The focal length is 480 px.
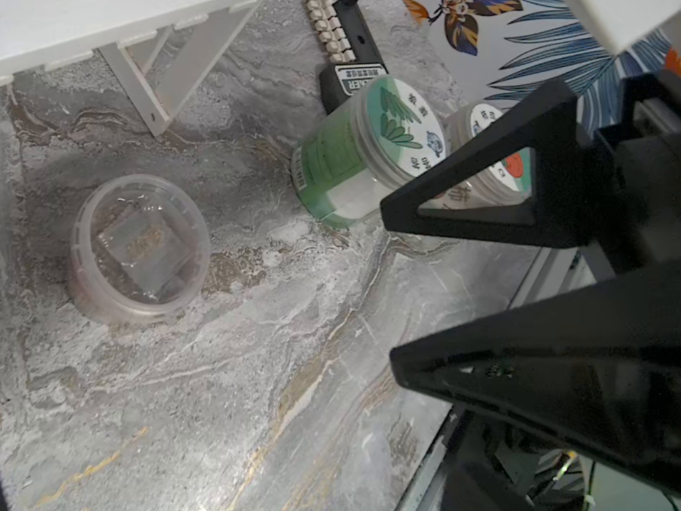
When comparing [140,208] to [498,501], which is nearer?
[498,501]

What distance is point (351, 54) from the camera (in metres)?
0.470

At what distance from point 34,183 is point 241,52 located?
206 millimetres

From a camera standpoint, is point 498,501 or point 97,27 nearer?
point 498,501

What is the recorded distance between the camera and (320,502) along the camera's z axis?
0.319 meters

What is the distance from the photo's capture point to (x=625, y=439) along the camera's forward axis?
6.43 inches

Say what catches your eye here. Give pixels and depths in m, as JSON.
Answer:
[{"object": "green-labelled jar", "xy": [358, 152], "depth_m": 0.340}]

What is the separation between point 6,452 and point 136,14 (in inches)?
7.74

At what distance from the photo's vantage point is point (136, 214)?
0.222m

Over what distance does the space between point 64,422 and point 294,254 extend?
0.190 m

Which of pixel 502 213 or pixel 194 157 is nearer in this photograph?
pixel 502 213

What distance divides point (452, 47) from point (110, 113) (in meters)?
0.511

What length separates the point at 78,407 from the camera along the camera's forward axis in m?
0.233

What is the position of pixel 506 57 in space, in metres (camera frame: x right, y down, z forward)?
(0.195, -0.232, 0.650)

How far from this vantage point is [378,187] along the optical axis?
35.0cm

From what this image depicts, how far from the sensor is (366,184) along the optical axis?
0.349 metres

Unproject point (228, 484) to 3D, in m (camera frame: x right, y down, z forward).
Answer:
(-0.067, 0.123, 0.279)

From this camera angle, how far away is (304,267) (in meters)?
0.365
